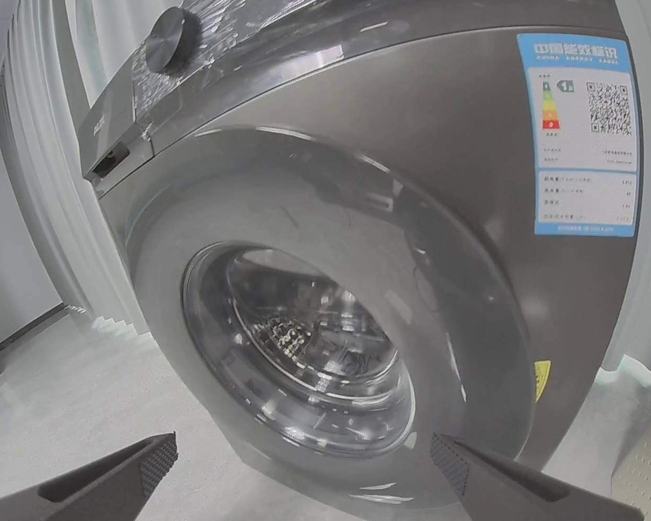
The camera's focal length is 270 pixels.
The photo places the point at 415,76 at a depth of 5.4 inches.
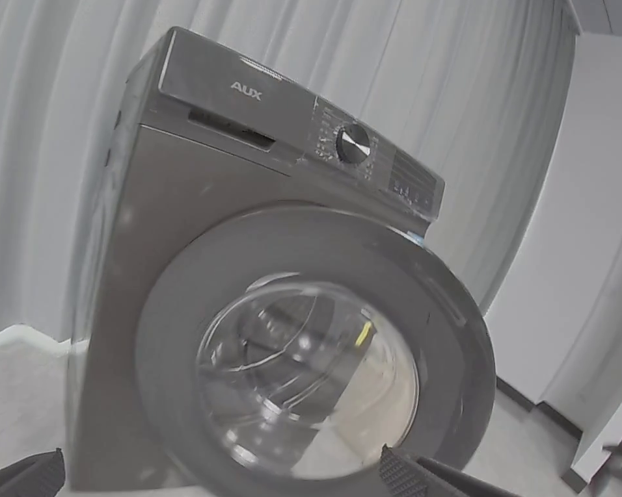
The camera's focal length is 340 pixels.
The photo places the point at 481,298 at a depth of 96.7 inches.
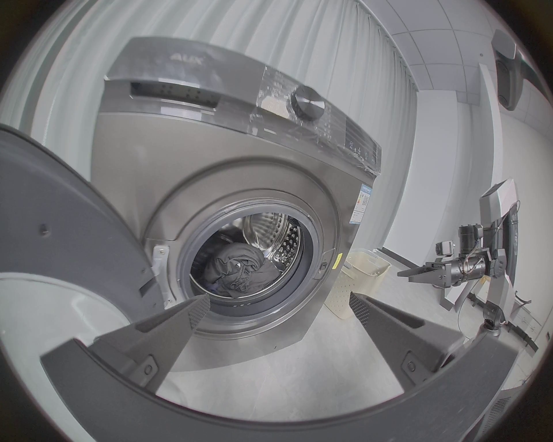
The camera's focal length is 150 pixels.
The photo places the point at 363,174 at a depth of 13.1 inches.
